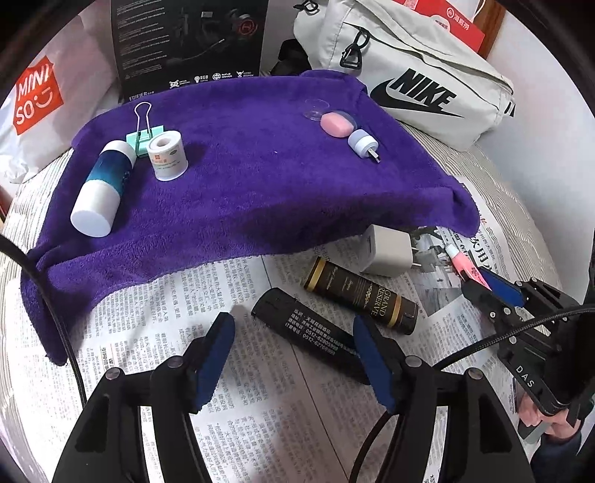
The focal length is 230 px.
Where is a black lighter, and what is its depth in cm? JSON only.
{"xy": [308, 330], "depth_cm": 11.6}
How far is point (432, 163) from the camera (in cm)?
16.9
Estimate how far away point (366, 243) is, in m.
0.144
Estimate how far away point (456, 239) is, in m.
0.179
